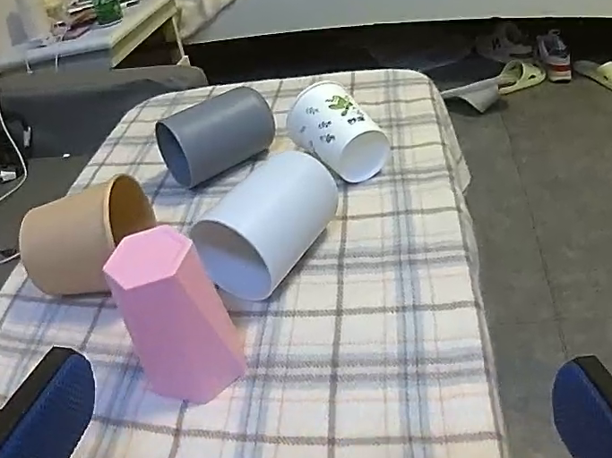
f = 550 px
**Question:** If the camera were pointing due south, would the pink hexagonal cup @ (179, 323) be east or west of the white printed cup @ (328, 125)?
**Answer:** east

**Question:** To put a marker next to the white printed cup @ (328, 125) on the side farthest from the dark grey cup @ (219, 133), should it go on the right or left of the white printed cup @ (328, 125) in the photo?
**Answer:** right

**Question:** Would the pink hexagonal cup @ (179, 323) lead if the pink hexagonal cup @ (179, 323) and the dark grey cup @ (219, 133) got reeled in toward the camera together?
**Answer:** yes

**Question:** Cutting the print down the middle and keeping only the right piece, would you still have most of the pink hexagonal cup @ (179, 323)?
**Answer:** no

